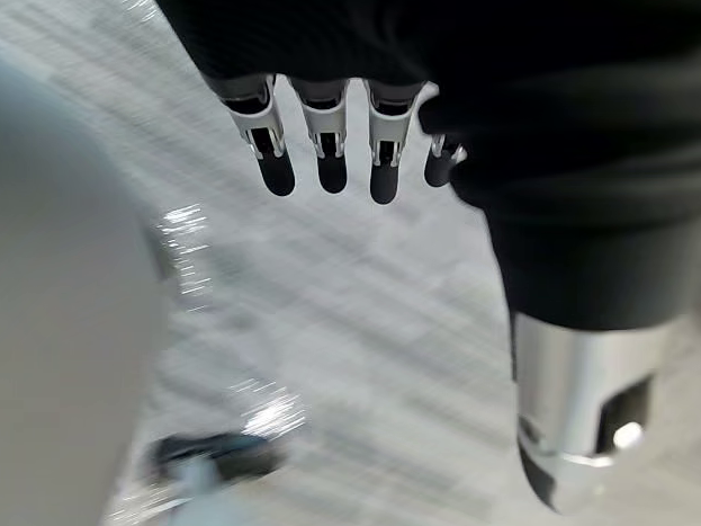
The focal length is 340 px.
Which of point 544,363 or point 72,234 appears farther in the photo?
point 72,234

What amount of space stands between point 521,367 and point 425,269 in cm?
55.9

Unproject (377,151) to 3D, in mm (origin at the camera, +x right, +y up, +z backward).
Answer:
(13, 54, -165)

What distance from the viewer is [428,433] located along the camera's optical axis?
579mm

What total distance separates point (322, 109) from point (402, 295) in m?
0.489

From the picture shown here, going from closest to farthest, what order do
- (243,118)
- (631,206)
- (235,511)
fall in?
(631,206)
(243,118)
(235,511)

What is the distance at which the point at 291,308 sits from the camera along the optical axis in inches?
21.73

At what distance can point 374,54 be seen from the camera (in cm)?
7.5

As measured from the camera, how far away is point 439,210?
64.9 centimetres

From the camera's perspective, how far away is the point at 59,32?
53.4 centimetres

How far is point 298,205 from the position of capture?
1.918 feet

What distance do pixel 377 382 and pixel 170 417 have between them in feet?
1.021

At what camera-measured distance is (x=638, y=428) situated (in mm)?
64

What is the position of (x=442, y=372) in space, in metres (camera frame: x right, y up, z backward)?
(0.165, -0.195, -0.601)

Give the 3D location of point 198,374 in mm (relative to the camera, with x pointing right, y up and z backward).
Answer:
(-221, -163, -498)

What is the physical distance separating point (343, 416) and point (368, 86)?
52.3 centimetres

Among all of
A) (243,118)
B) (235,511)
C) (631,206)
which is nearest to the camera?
(631,206)

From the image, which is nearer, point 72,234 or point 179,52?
point 72,234

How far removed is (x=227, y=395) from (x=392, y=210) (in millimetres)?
409

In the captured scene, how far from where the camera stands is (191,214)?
54.3 cm

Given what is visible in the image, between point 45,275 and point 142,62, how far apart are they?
0.565 meters

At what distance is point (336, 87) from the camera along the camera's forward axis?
127mm
